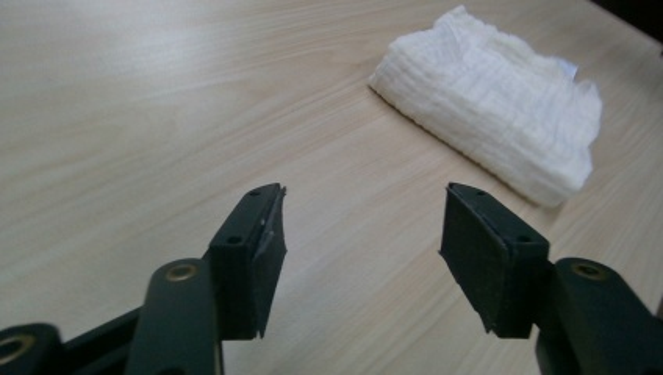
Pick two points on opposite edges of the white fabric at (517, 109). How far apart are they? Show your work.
Real size ≈ 14.7 cm
Edge pixels: (408, 35), (590, 159)
Size in pixels = √((590 - 408)² + (159 - 35)²) = 220 px
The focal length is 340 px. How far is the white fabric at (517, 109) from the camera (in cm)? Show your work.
Distance from the camera = focal length · real size / size in pixels = 340 · 14.7 / 220 = 22.7 cm
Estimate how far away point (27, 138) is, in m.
0.16
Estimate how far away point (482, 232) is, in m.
0.08
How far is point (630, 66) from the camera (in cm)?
37.4
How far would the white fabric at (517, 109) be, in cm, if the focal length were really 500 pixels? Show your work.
Distance from the camera = focal length · real size / size in pixels = 500 · 14.7 / 220 = 33.4 cm
